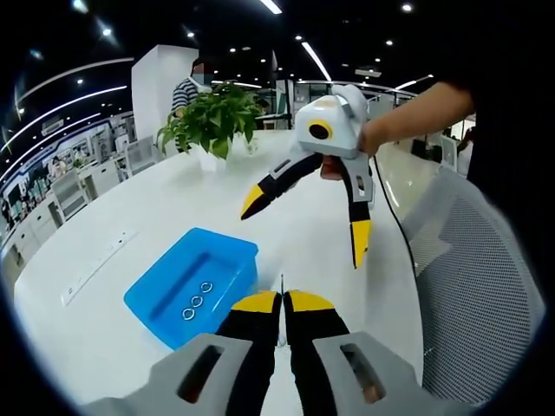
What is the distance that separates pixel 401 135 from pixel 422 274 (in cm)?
26.1

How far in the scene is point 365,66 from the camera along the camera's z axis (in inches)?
145.20

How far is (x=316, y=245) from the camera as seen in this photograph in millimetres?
308

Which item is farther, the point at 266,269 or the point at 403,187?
the point at 403,187

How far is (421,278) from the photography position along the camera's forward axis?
25.9 cm

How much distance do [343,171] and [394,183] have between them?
9.823 feet

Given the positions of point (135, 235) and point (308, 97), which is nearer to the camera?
point (135, 235)

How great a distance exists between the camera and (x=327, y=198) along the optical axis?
0.449m

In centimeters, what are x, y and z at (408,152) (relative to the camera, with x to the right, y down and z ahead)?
(370.4, -161.9, 418.8)

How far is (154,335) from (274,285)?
0.617 feet

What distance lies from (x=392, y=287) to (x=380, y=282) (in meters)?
0.021

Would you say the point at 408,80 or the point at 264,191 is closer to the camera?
the point at 264,191

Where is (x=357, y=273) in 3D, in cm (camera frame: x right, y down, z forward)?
(11.6, 9.8, 24.7)

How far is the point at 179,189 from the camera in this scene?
1.798 ft

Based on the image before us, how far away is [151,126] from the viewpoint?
235.1 cm

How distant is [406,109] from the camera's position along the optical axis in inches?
7.71

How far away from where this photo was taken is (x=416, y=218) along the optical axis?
30.8 cm

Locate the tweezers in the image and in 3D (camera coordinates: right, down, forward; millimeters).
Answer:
(282, 287), at (2, 108, 236)
